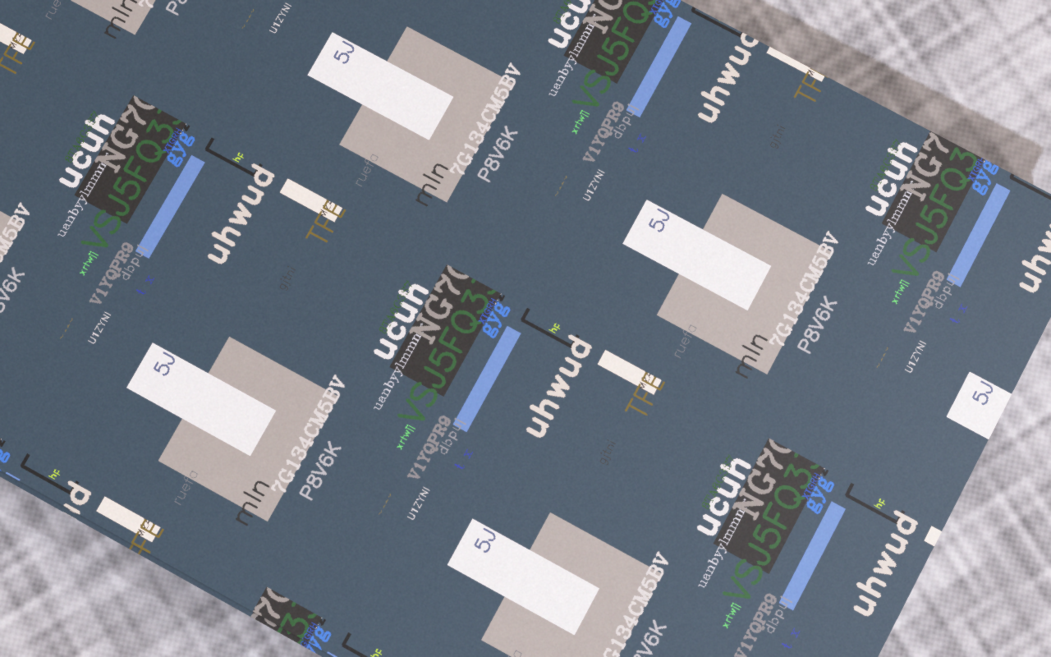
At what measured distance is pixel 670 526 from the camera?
26.6 centimetres

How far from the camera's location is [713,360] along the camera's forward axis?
27.0 cm

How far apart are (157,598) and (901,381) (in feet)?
0.423

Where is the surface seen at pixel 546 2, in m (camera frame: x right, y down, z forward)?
(0.003, -0.053, 0.277)

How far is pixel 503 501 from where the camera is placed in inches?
10.50

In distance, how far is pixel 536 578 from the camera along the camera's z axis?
0.870 feet

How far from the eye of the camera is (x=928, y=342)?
27.0 centimetres

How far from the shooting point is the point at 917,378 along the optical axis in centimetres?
26.9

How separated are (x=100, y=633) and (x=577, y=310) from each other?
9.8cm

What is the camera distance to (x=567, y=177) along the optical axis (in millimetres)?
274

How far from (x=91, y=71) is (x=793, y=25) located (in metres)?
0.121

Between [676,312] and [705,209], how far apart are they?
0.69 inches

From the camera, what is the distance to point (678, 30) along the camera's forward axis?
0.277m

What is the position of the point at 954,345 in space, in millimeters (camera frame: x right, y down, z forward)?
(68, 3, 270)

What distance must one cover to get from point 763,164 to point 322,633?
0.337ft

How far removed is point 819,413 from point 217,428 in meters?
0.096

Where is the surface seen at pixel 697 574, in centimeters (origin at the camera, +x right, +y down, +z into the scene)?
(2.7, 3.9, 26.5)

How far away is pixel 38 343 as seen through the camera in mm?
270
